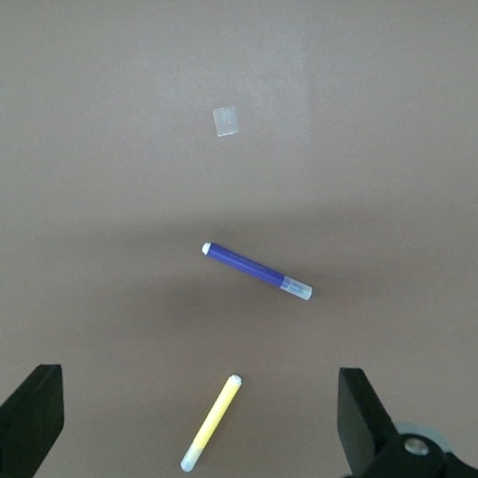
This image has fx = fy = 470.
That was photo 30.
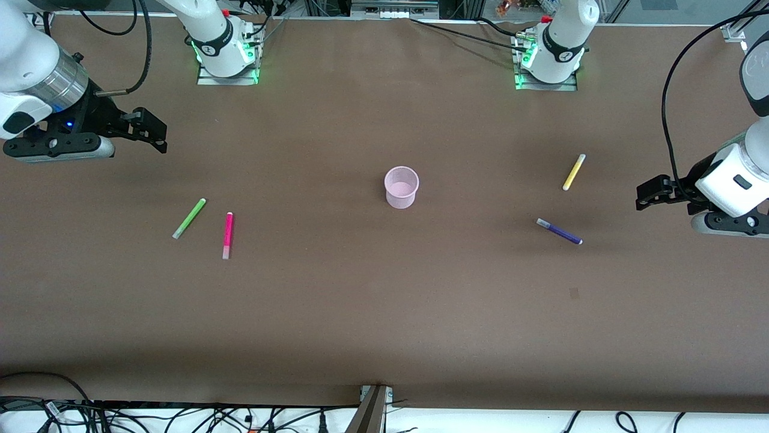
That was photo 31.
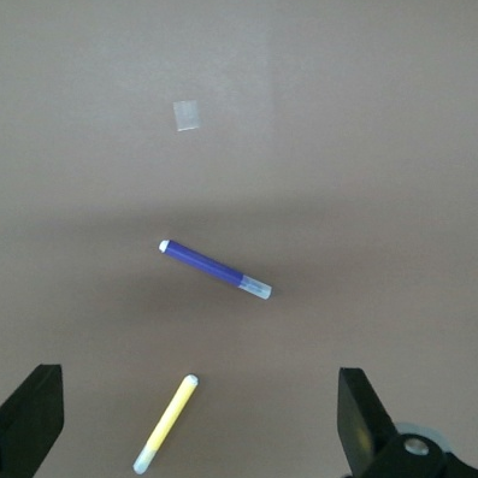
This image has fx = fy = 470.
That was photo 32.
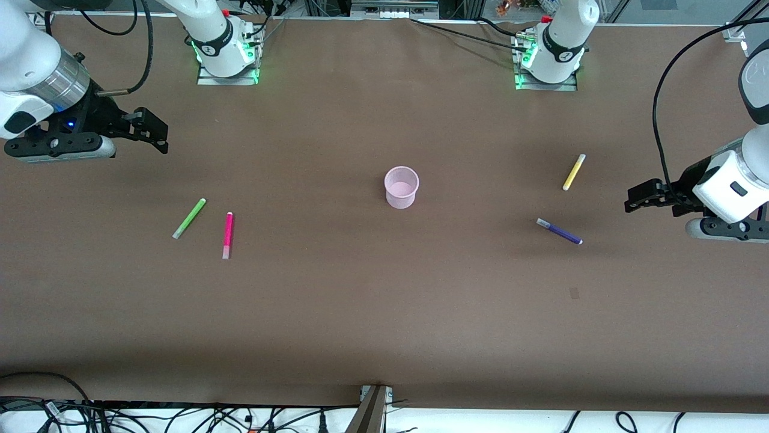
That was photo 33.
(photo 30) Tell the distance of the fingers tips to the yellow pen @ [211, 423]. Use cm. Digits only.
42.8

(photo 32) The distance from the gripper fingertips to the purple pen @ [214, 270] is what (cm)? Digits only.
35.5

